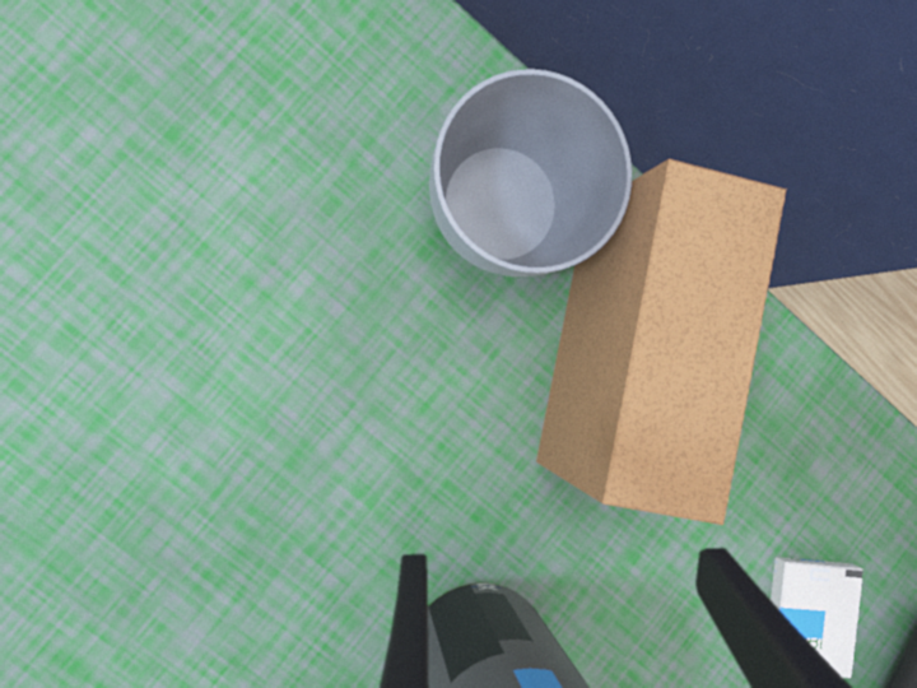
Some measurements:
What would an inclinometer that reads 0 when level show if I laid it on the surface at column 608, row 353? around 90°
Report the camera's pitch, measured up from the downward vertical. around 9°
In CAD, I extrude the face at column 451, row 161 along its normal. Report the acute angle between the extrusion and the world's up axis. around 70°
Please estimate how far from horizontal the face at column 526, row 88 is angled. around 88°
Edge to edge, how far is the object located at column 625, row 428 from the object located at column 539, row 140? around 0.3 centimeters
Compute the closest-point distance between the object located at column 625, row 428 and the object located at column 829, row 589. around 8.7 centimeters
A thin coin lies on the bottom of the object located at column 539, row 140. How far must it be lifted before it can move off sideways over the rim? around 6.0 centimeters
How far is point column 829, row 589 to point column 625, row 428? around 18.1 centimeters
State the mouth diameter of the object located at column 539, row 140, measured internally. around 7.2 centimeters
